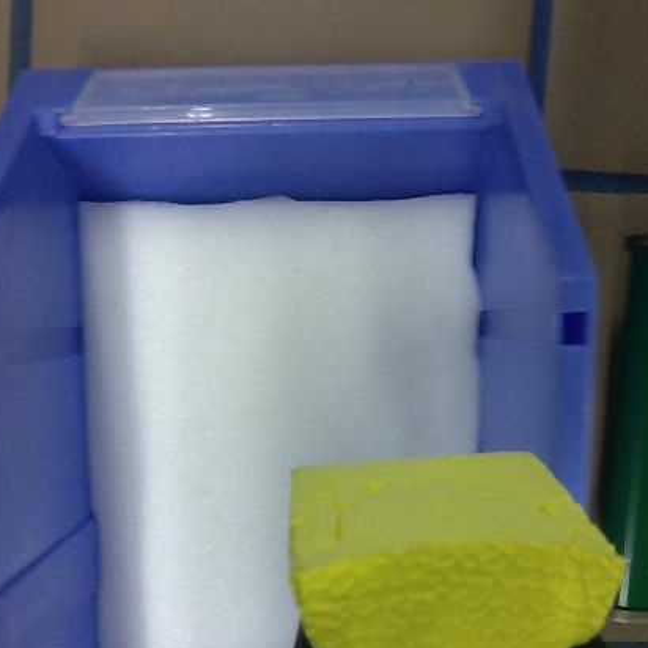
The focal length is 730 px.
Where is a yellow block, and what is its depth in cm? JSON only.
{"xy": [450, 574], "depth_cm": 13.3}
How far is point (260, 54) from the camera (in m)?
0.309
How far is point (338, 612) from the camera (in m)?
0.132
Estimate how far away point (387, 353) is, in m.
0.294
